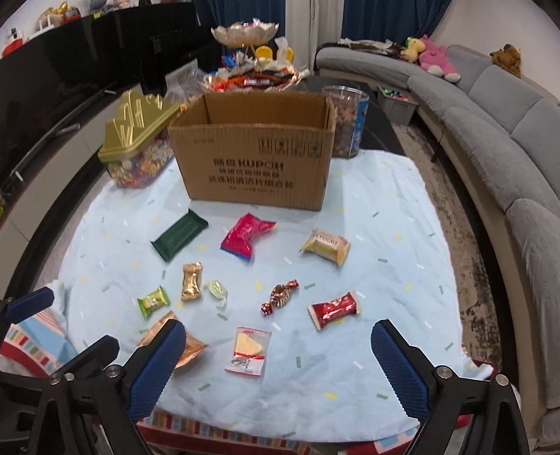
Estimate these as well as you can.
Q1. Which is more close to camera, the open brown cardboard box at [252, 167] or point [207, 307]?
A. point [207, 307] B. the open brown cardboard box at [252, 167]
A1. A

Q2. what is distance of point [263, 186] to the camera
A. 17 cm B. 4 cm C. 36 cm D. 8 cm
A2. C

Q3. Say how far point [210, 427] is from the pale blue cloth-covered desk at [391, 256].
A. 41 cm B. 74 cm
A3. A

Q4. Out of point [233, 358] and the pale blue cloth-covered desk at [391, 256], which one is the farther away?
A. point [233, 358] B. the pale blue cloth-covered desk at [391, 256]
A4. B

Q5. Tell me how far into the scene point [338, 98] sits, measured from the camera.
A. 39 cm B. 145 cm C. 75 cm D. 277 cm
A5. A

